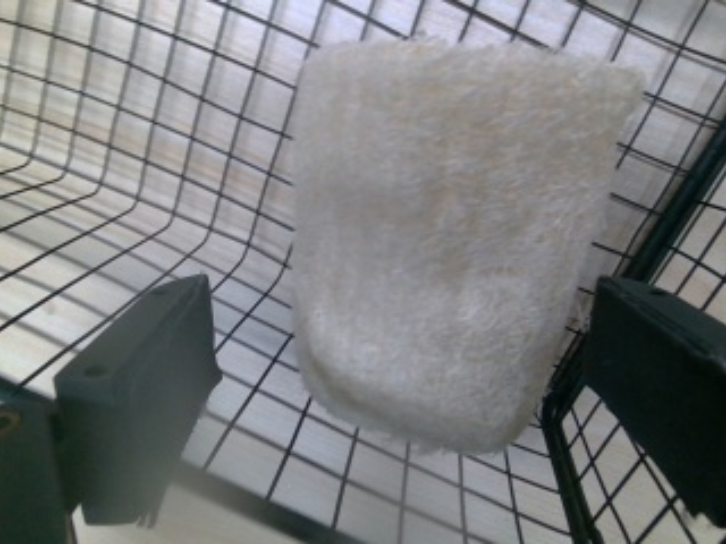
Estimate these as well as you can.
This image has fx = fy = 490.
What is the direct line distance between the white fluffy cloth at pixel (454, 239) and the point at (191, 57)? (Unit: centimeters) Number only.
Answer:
11
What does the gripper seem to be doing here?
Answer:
Picking up or placing a fuzzy pad in a wire basket
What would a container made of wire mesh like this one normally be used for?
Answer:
Holding or carrying items
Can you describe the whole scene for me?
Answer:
A pale, fuzzy pad with a rounded end lies against the dark wire grid of a basket. Two dark gripper fingers reach in from the left and right sides. A light-coloured surface shows through the gaps in the wire.
